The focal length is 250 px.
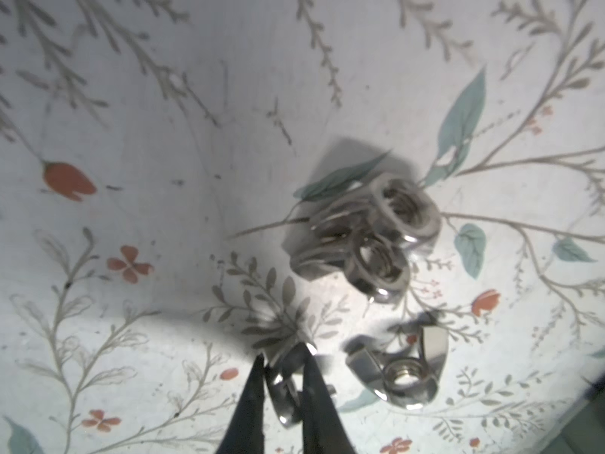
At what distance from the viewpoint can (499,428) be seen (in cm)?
14.9

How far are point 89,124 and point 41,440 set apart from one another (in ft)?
0.420

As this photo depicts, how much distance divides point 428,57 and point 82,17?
0.078m

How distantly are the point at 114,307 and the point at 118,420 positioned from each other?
0.058 meters

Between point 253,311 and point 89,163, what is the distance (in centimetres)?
6.3

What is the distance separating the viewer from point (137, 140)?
61 mm

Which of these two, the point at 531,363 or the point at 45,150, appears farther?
the point at 531,363

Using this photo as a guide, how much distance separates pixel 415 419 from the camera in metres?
0.133

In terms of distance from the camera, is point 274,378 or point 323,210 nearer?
point 323,210

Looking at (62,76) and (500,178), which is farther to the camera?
(500,178)

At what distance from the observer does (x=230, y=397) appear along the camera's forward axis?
105mm

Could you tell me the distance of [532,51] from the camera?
2.73 inches

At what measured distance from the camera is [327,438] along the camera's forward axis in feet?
0.201

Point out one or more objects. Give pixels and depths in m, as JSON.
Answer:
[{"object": "small silver nut", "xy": [284, 396], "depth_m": 0.095}, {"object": "wing nut", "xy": [402, 373], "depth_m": 0.107}]

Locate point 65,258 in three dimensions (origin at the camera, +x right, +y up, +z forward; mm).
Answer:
(-70, -9, 70)

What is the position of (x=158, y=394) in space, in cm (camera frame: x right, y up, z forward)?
(-5.8, -6.3, 9.8)

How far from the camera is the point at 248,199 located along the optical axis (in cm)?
7.2

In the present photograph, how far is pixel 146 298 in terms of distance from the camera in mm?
79
